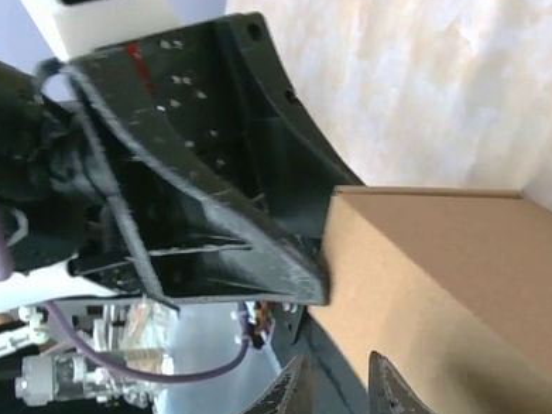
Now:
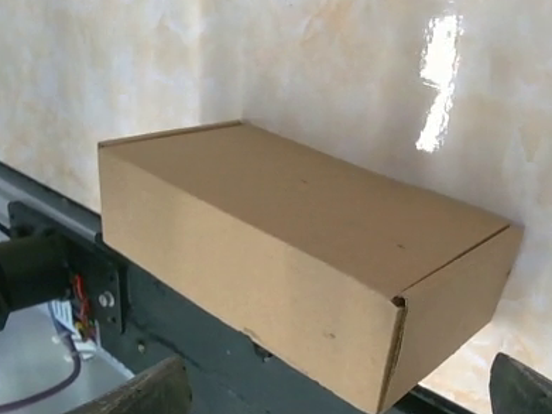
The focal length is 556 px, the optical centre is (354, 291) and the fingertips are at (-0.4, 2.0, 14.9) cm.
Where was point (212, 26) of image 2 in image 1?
[519, 42]
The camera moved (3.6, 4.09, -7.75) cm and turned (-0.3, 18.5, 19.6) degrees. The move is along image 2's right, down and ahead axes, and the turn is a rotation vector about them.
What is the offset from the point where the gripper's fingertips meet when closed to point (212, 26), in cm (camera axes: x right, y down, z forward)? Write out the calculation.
In image 1: (519, 42)
Lens distortion: small, but the point shifts too little to triangulate reliably
Depth ≈ 32.3 cm
Right of the camera ≈ -8.3 cm
Down from the camera ≈ -15.6 cm
Offset = (right, down, depth) - fingertips = (-8.3, -15.6, 32.3) - (-0.4, 2.0, 14.9) = (-7.9, -17.6, 17.4) cm
Would the fingertips close on that exact spot? no
